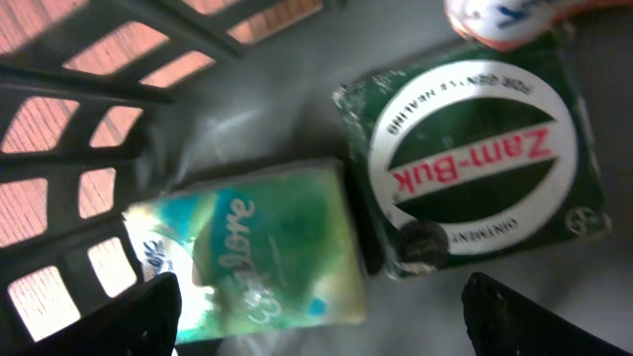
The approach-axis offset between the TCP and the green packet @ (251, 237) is 0.011 m.
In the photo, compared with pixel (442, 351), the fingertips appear higher.
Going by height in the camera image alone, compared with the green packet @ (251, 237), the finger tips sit lower.
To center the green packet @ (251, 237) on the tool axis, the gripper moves 0.020 m left and 0.011 m up.
